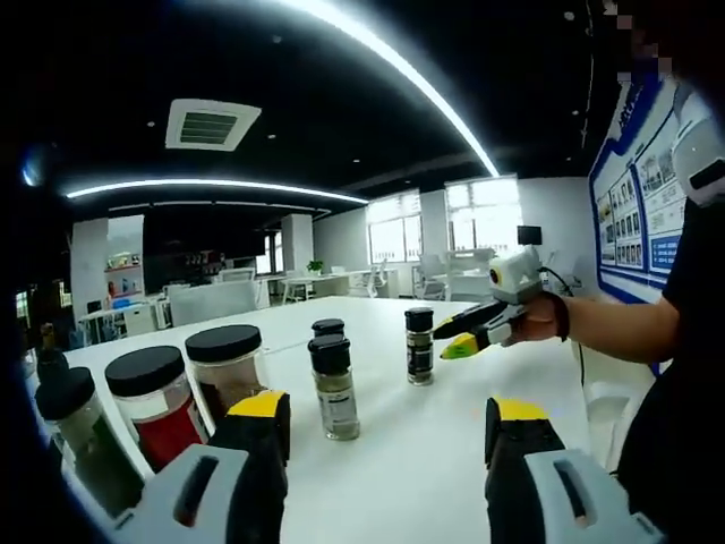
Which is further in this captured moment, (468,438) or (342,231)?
(342,231)

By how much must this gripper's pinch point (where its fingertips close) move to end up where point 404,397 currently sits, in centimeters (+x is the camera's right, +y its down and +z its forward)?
(3.5, 9.1, 16.6)

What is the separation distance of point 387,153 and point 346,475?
3.853 meters

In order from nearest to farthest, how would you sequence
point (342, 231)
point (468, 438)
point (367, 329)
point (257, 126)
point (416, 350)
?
point (468, 438) → point (416, 350) → point (367, 329) → point (257, 126) → point (342, 231)

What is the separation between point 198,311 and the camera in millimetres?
834

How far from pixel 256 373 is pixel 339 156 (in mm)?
3717

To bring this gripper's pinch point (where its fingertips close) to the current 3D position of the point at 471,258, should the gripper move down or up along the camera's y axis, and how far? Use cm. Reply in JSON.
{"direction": "up", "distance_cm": 32.4}

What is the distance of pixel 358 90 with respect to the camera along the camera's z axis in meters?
1.702

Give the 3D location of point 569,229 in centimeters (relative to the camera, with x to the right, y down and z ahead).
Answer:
(346.6, -109.5, 327.5)

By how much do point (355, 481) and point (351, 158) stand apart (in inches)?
153.43

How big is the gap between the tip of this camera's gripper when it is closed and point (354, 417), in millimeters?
121

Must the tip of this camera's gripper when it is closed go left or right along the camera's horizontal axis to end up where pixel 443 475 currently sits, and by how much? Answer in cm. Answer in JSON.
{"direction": "right", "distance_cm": 5.6}

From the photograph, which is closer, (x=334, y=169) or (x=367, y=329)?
(x=367, y=329)

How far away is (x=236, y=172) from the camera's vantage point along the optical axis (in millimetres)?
2905

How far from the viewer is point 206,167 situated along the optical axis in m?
2.387

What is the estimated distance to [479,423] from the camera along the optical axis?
0.705 feet

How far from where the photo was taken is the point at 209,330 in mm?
207

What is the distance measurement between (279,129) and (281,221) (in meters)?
4.496

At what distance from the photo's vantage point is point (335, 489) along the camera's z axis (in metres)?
0.143

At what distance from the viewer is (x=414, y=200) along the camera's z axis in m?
5.125

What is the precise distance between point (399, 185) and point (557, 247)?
3486 millimetres

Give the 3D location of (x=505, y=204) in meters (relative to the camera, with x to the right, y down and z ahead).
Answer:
(2.412, -1.624, 3.939)

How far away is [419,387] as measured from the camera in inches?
12.39

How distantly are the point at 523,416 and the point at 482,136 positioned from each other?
370.4 cm

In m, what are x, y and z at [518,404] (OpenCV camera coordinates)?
(0.063, 0.052, 0.086)

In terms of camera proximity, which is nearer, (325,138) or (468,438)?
(468,438)

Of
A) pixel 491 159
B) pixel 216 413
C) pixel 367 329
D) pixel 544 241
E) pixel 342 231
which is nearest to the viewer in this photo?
pixel 216 413
